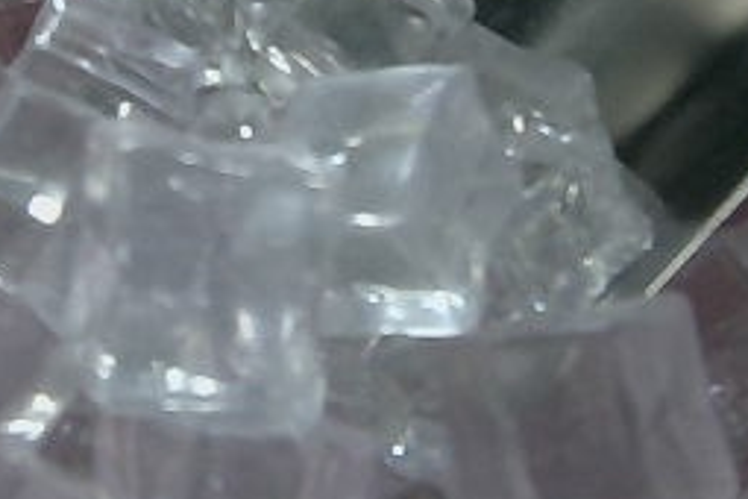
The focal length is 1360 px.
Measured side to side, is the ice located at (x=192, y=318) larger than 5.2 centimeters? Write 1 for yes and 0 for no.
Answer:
0
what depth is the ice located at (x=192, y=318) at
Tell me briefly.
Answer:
The ice located at (x=192, y=318) appears at a camera distance of 127 millimeters.
